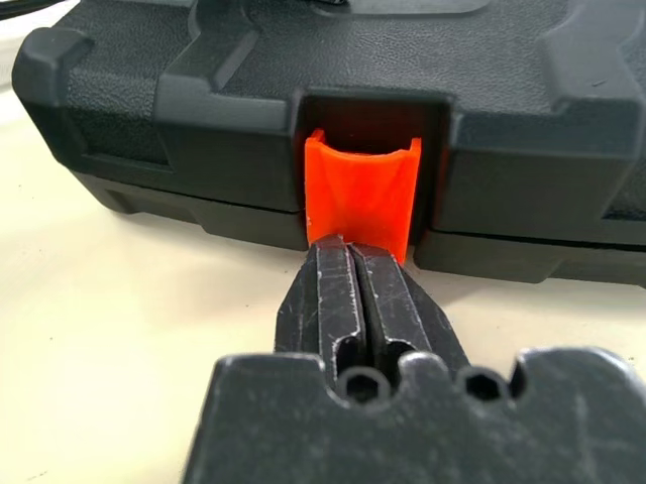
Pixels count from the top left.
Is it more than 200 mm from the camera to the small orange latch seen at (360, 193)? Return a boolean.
False
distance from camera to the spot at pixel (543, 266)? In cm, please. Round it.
Roughly 11 cm
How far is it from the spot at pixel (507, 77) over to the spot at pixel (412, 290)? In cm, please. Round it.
Roughly 5 cm
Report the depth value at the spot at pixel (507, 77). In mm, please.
Roughly 90 mm
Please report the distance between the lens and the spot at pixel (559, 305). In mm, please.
Roughly 117 mm
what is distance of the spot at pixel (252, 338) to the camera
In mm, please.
Roughly 119 mm
